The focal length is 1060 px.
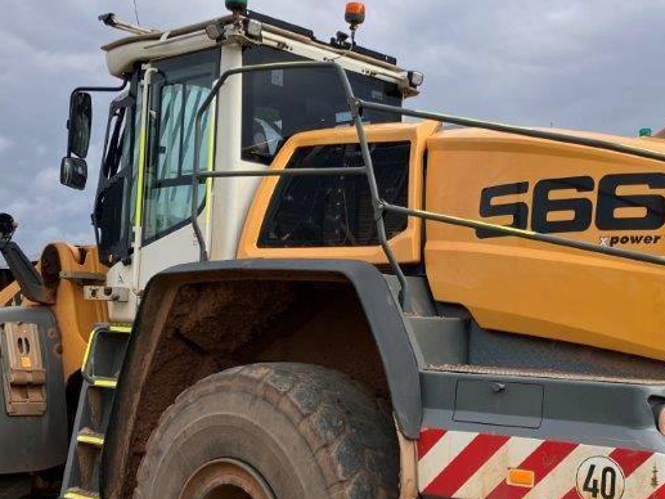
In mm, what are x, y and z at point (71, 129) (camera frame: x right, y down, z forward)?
(-1298, -596, 5310)

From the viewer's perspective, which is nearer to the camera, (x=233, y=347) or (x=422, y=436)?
(x=422, y=436)

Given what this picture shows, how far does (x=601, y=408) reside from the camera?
9.56 feet

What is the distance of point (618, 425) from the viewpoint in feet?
9.43

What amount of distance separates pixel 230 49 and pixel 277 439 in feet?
6.75

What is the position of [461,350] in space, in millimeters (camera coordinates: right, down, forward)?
(443, 348, 3617)

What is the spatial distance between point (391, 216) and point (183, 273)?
805 millimetres

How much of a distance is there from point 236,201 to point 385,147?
77 centimetres

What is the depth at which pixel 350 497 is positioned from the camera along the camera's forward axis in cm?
327

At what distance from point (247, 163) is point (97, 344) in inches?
41.0

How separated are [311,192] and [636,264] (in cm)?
147

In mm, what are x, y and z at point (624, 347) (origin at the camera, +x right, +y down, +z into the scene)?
(909, 306, 3259)

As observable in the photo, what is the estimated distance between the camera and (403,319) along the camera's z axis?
10.9ft

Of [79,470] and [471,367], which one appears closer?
[471,367]

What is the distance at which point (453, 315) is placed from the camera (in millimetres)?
3708

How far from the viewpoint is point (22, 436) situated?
509 cm

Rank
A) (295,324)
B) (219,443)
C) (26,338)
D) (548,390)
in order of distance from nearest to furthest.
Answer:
(548,390), (219,443), (295,324), (26,338)

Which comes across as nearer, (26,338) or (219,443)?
(219,443)

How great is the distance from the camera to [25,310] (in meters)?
5.46

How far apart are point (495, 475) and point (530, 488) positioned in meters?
0.11

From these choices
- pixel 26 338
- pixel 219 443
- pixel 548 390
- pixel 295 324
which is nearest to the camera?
pixel 548 390

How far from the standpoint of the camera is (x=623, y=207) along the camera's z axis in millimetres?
3333

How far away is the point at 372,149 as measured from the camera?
4.11 meters
